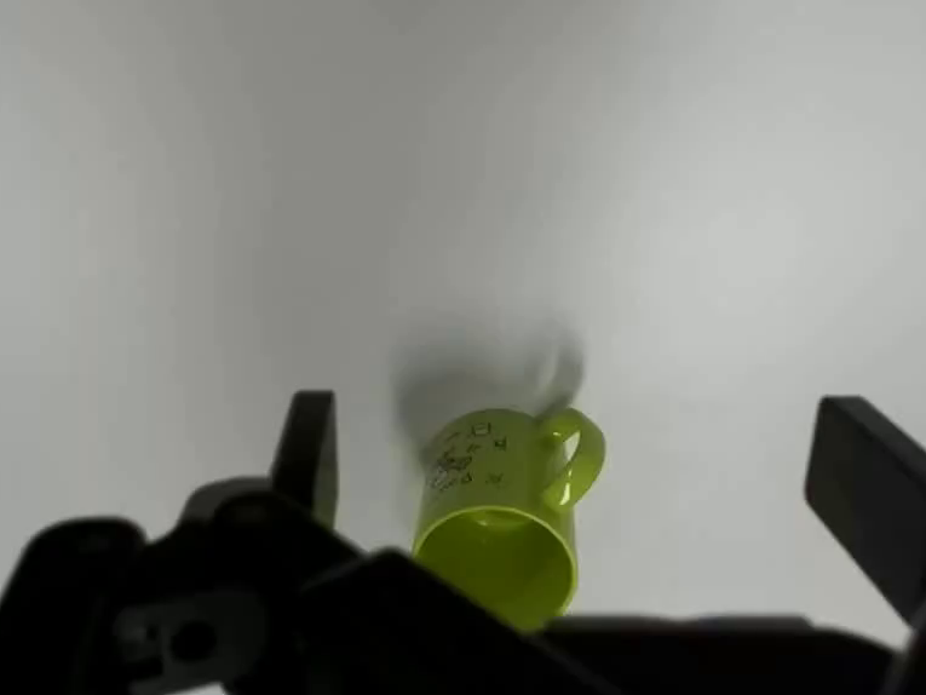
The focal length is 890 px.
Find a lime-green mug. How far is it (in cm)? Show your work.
Location: (507, 481)
Edges: (423, 493), (573, 525)
Apparent size = √((573 − 423)² + (525 − 493)²) = 153 px
Real size ≈ 7.8 cm
Distance from the camera = focal length × real size / apparent size = 890 × 7.8 / 153 = 45.4 cm
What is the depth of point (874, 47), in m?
0.41
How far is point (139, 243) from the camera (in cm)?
49.6
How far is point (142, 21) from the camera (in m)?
0.44
